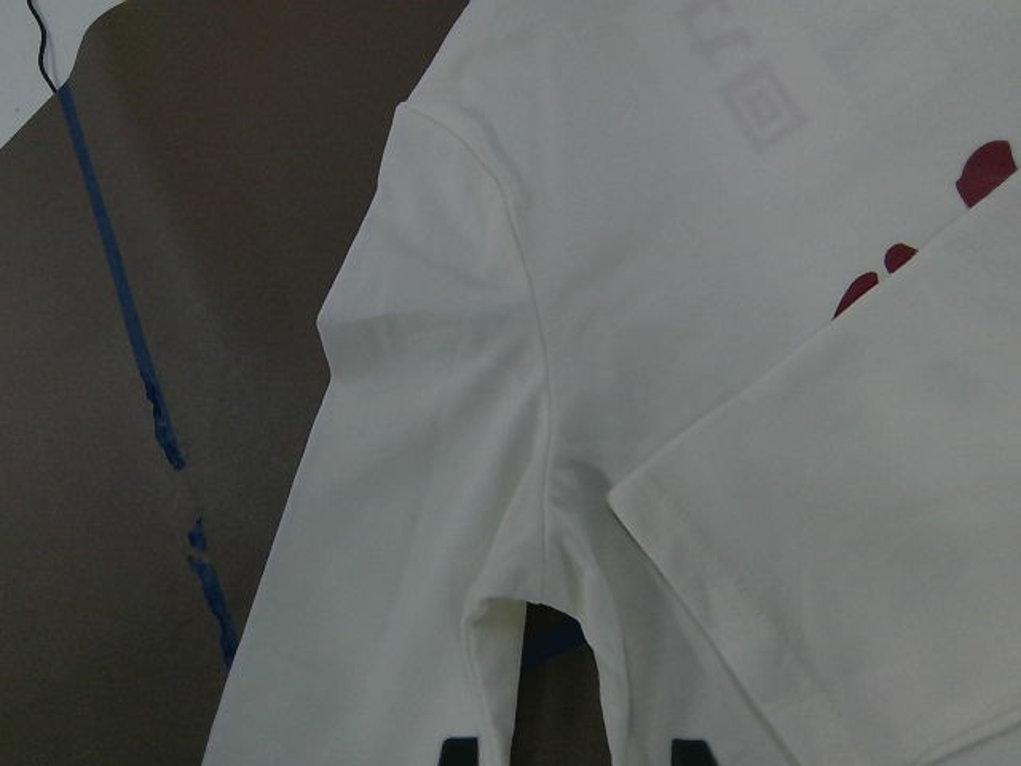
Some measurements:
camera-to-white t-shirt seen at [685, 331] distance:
0.262 meters
